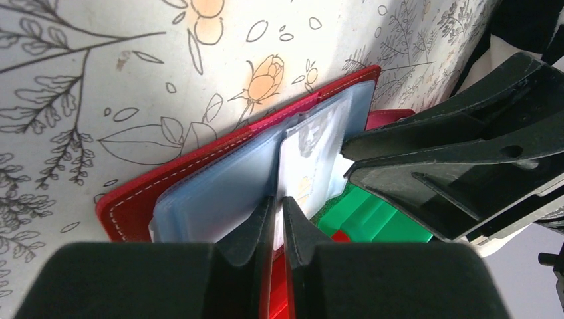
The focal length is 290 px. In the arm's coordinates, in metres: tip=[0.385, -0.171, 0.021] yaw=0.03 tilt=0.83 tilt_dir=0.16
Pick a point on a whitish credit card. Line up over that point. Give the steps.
Whitish credit card: at (312, 156)
Where the gripper would land: (279, 198)
Error right in the picture ≈ 0.025 m
Error up in the picture ≈ 0.014 m
Picture right, in the arm's axes = (cos(yaw), sin(yaw)) = (cos(0.03), sin(0.03)) = (1.000, 0.030)
Picture up, in the arm's axes = (-sin(yaw), cos(yaw)) = (-0.030, 1.000)
Move = error right × picture right + error up × picture up = 0.025 × (1.000, 0.030) + 0.014 × (-0.030, 1.000) = (0.025, 0.015) m
Target = tip + move = (0.385, -0.171) + (0.025, 0.015) = (0.410, -0.156) m
Distance to move = √(0.025² + 0.015²) = 0.029 m
Lined up before moving (within 0.02 m)? 0.029 ≥ 0.02, so no
